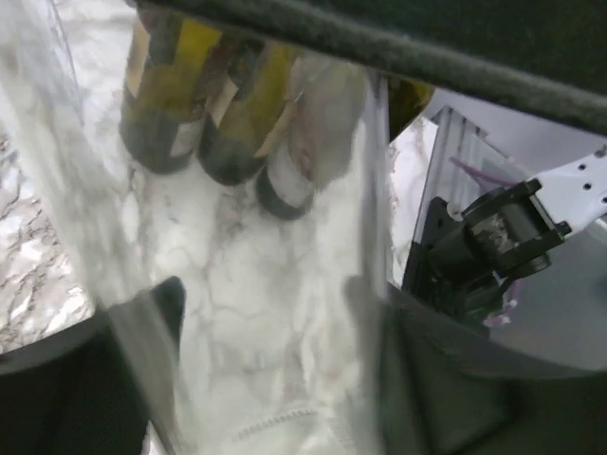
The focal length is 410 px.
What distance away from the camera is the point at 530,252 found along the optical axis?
0.387 metres

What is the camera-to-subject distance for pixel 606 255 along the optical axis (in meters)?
0.713

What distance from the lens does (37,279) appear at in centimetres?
29.8

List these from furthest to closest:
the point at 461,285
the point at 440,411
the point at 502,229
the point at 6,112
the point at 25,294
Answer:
the point at 461,285, the point at 502,229, the point at 6,112, the point at 25,294, the point at 440,411

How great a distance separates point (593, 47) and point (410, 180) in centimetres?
52.5

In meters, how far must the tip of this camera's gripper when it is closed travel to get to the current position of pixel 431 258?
0.383

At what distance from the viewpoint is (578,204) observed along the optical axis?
37.2cm

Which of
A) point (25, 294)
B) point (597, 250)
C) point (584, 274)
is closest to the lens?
point (25, 294)

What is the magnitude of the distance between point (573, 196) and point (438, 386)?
1.259 feet

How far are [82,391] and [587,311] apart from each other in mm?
714

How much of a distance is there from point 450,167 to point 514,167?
0.541ft

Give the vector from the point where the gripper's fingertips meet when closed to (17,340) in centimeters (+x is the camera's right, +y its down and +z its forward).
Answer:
(-18.7, 5.8, 12.7)

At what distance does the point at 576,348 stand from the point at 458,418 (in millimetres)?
622

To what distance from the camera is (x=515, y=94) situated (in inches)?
1.95

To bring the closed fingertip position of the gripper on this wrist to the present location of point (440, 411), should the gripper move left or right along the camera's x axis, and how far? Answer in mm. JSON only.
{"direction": "right", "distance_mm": 33}

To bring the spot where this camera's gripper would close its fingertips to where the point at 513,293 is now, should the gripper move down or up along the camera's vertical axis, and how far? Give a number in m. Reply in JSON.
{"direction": "down", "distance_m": 0.067}

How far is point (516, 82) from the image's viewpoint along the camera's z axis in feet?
0.161

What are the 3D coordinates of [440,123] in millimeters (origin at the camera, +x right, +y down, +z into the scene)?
(219, -167, 666)

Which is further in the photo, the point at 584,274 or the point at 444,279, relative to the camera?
the point at 584,274

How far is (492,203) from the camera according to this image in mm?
405

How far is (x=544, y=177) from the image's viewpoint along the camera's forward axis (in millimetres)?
386

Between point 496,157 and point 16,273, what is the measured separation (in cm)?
68.7

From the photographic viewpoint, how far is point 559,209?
0.378m

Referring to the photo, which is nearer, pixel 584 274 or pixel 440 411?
pixel 440 411

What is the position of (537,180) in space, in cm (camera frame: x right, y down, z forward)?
(21.6, -4.4, 38.6)

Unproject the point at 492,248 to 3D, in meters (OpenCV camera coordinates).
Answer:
(0.186, 0.021, 0.410)

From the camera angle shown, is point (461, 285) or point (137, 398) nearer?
point (137, 398)
